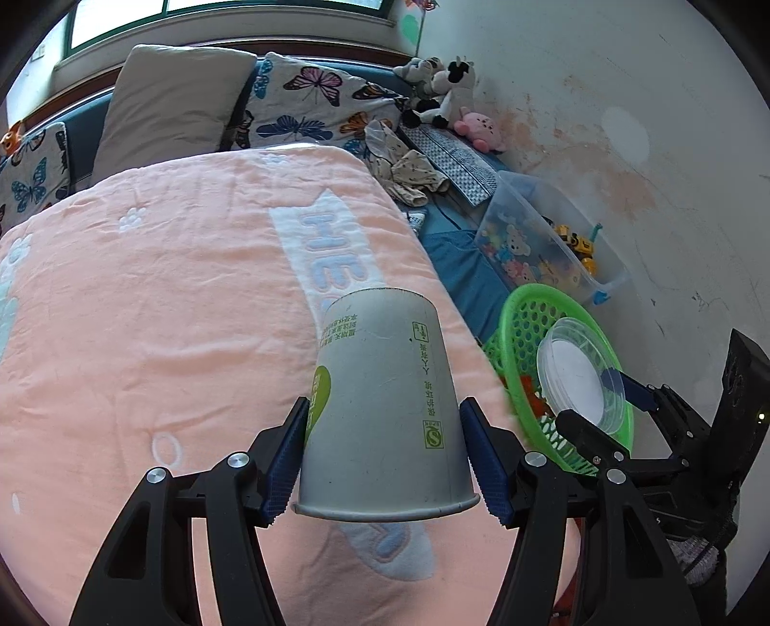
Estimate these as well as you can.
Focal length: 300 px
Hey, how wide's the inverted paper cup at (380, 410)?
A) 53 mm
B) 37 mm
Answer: A) 53 mm
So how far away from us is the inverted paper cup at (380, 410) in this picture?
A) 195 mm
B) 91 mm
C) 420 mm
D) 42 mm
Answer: B) 91 mm
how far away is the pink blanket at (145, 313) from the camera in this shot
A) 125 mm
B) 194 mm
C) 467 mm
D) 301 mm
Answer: B) 194 mm
